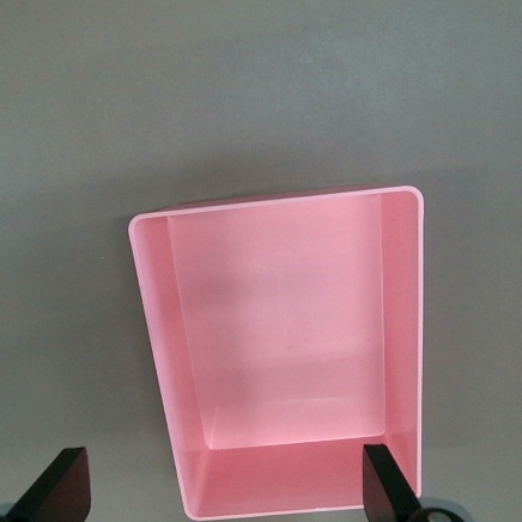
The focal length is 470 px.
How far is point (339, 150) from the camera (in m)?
0.450
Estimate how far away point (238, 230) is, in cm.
47.8
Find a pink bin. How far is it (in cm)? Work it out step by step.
Pixel: (289, 343)
Opposite edges: (274, 199), (301, 511)
Size in pixels = sqrt((301 - 274)^2 + (511 - 199)^2) = 313 px
True size ≈ 32.2 cm
Distance = focal length * true size / size in pixels = 470 * 32.2 / 313 = 48.4 cm
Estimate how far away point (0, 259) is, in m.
0.489
